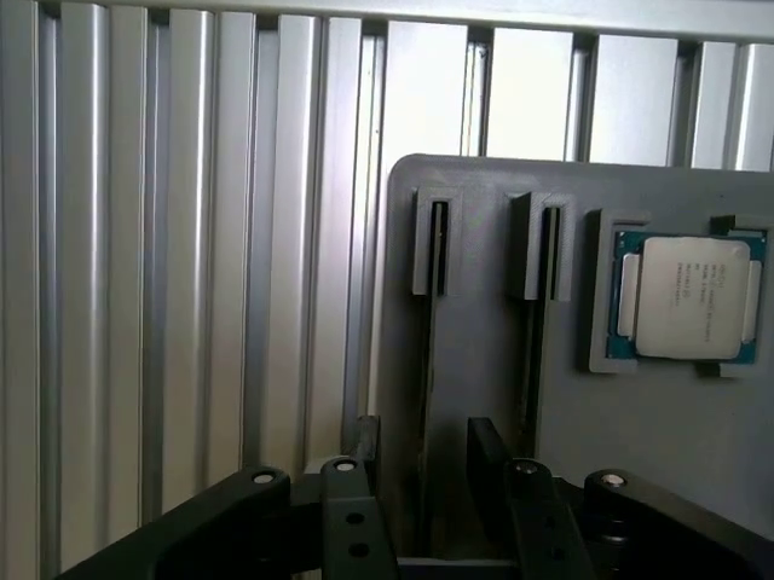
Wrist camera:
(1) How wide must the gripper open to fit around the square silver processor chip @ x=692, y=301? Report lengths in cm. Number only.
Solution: 3.8
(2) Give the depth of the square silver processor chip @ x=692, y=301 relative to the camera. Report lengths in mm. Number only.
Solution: 163
